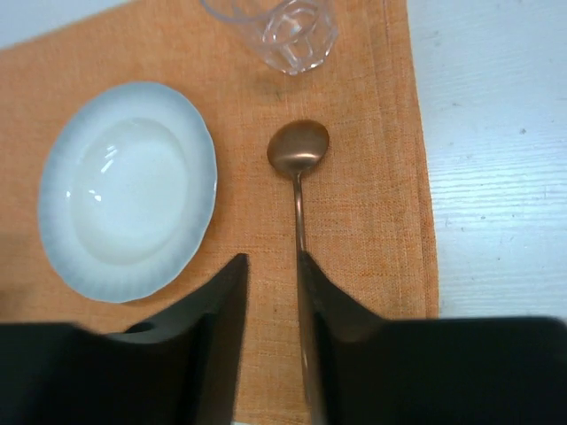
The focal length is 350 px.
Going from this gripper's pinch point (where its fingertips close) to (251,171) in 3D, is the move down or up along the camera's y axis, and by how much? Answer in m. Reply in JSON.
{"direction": "up", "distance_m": 0.055}

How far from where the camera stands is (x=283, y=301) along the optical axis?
261 millimetres

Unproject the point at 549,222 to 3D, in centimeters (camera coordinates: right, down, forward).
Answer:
(17.0, 0.5, 22.3)

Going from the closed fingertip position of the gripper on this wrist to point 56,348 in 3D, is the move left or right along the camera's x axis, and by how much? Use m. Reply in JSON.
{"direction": "left", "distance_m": 0.016}

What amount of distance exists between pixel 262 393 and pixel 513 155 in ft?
0.80

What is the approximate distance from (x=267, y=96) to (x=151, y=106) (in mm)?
96

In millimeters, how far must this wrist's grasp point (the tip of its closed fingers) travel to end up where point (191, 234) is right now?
127

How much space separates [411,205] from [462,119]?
73mm

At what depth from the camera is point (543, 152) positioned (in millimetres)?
230

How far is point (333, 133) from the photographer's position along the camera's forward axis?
0.874ft

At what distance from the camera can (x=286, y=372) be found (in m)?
0.25

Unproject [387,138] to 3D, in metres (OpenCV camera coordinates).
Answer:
(0.073, -0.055, 0.249)

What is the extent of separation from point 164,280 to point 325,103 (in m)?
0.18

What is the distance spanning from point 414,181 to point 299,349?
0.14m

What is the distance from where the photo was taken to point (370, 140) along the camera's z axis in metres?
0.25

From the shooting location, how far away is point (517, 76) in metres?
0.24

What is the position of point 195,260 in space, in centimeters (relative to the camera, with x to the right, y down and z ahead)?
(-7.4, 3.8, 29.0)

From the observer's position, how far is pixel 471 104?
0.805 ft

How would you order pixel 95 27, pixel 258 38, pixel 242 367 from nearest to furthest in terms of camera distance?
pixel 242 367, pixel 258 38, pixel 95 27

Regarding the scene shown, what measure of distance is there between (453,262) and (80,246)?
11.66 inches

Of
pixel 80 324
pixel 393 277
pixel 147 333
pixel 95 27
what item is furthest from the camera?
pixel 95 27

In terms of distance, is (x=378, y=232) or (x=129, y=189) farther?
(x=129, y=189)

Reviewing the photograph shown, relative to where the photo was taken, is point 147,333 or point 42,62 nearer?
point 147,333

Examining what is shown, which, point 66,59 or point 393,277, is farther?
point 66,59

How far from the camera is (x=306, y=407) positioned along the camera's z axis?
0.796 ft

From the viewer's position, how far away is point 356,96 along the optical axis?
0.853 feet

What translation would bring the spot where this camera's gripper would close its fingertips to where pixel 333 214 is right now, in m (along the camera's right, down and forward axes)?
(0.041, -0.019, 0.109)
